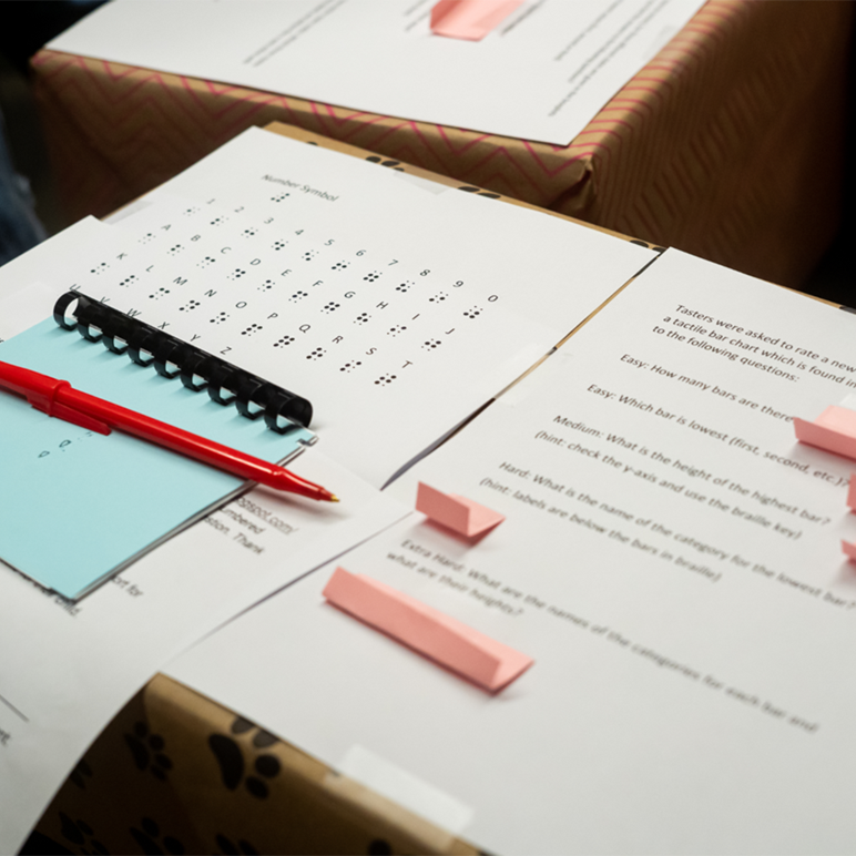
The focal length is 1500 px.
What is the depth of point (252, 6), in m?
0.847
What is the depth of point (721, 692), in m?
0.463
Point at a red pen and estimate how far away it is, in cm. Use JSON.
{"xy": [138, 426], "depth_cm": 55.1}
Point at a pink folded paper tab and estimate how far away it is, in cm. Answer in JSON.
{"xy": [427, 632], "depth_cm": 47.9}
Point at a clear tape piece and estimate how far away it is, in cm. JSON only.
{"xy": [406, 790], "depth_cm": 44.8}
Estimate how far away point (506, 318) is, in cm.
59.9
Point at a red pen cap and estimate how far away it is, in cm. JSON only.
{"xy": [36, 390], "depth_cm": 56.5}
